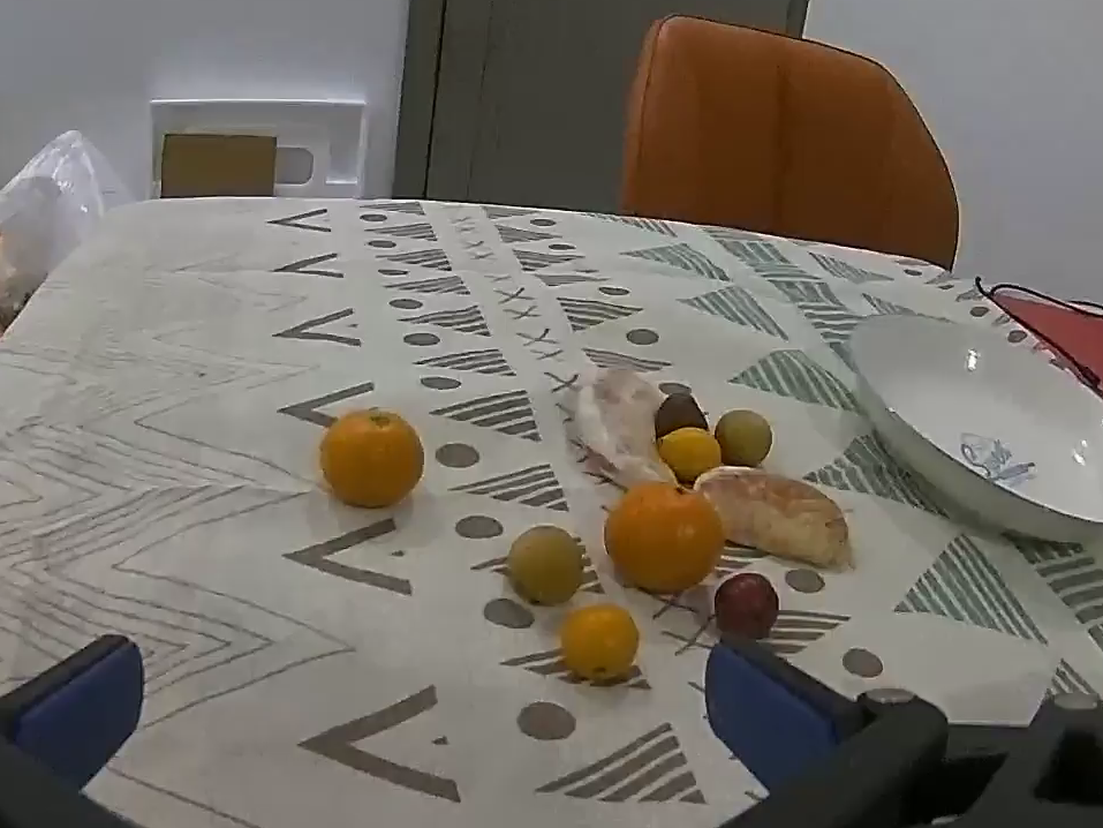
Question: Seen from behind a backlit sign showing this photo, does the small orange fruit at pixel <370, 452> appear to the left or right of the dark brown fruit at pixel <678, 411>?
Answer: right

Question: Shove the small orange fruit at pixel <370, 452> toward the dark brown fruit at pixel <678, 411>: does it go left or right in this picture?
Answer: right

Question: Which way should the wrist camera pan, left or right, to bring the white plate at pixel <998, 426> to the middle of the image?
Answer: right

